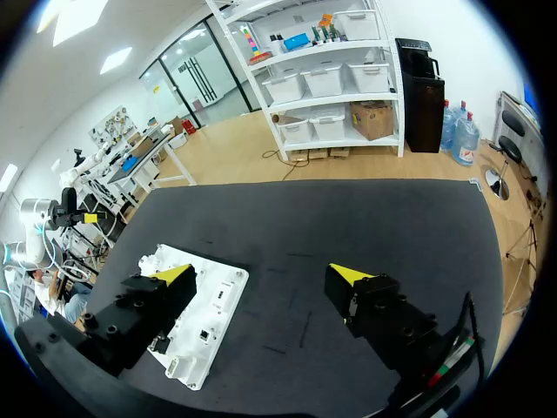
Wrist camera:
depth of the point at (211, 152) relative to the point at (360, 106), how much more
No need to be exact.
1.4 m
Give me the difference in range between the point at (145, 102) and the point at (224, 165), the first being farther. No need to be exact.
0.7 m
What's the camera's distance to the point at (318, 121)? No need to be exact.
1.3 m
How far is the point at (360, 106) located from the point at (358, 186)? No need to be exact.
1.2 m
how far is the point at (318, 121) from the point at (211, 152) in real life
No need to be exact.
1.7 m
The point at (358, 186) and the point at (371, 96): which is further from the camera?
The point at (371, 96)
